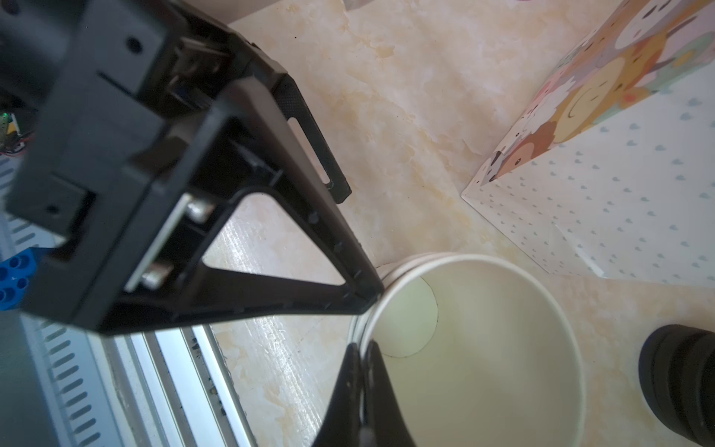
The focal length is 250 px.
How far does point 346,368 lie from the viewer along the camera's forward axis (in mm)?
78

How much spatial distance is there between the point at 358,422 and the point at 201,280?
0.183 feet

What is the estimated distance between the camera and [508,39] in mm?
288

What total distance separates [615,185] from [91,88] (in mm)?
209

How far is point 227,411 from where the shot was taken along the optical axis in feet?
0.703

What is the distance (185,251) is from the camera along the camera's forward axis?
0.209ft

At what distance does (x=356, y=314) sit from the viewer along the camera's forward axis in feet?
0.315

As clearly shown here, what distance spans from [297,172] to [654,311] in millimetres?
365

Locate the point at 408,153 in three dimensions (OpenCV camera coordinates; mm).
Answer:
(49, -57, 259)

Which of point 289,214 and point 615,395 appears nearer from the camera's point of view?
point 289,214

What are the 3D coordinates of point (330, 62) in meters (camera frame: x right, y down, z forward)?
(-0.034, -0.153, 0.273)

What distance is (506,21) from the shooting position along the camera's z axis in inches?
11.49

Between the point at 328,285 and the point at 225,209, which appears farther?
the point at 328,285

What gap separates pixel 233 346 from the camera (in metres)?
0.222

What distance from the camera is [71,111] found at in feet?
0.182

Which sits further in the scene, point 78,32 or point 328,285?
point 328,285

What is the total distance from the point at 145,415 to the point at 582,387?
305 millimetres
